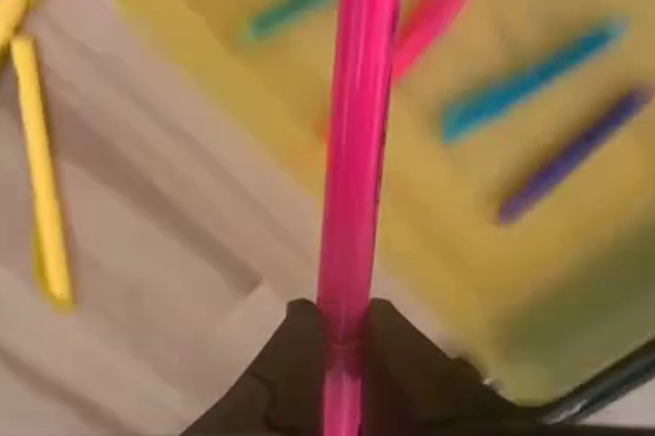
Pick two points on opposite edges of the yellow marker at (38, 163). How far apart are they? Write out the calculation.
True size ≈ 13.4 cm
Opposite edges: (21, 35), (57, 305)
Size in pixels = √((57 − 21)² + (305 − 35)²) = 272 px
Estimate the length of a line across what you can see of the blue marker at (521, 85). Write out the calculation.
True size ≈ 9.0 cm
Opposite edges: (443, 128), (624, 31)
Size in pixels = √((624 − 443)² + (128 − 31)²) = 205 px
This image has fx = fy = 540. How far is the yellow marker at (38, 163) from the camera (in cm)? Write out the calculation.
Depth = focal length × true size / size in pixels = 540 × 13.4 / 272 = 26.6 cm
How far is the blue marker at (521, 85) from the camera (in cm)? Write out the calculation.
Depth = focal length × true size / size in pixels = 540 × 9.0 / 205 = 23.7 cm
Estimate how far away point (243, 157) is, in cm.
26.1
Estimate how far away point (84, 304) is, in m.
0.295
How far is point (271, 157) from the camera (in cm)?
26.2
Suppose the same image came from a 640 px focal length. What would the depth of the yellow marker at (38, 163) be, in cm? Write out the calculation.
Depth = focal length × true size / size in pixels = 640 × 13.4 / 272 = 31.5 cm
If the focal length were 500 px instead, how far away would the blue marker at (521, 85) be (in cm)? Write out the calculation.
Depth = focal length × true size / size in pixels = 500 × 9.0 / 205 = 22.0 cm
